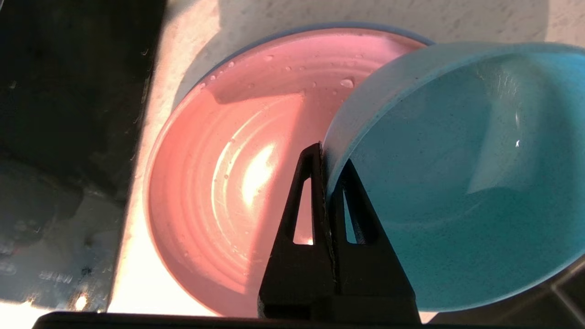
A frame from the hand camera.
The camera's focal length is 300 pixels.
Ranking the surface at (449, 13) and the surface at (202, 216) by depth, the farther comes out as the surface at (202, 216).
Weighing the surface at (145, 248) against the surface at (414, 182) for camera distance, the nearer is the surface at (414, 182).
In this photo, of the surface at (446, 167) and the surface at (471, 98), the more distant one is the surface at (446, 167).
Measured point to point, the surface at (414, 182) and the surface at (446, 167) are 1.8cm apart.
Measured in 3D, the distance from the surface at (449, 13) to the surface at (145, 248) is 24.1cm.
